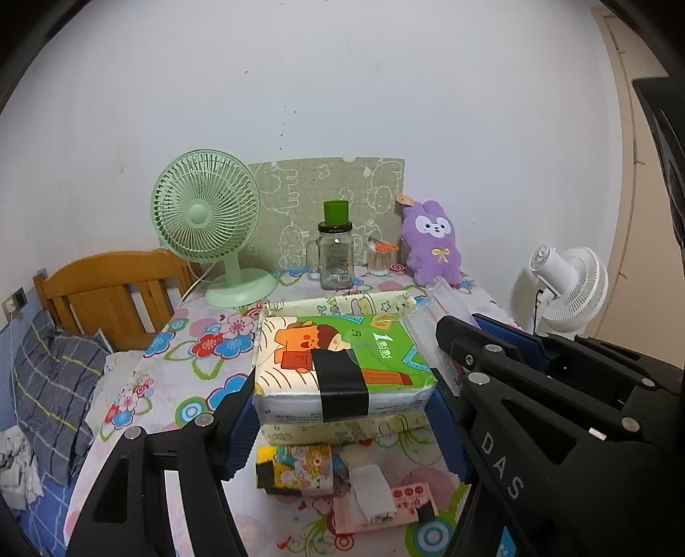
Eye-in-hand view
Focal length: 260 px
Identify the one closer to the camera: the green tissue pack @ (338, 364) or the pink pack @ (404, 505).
the green tissue pack

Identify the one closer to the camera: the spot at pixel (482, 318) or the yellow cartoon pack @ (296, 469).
the spot at pixel (482, 318)

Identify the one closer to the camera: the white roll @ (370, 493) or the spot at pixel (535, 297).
the white roll @ (370, 493)

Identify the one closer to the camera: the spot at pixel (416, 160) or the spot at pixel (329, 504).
the spot at pixel (329, 504)

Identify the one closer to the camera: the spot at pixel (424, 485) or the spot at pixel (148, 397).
the spot at pixel (424, 485)

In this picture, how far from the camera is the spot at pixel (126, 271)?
58.9 centimeters

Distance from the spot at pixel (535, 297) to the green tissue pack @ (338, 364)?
101.8 centimeters

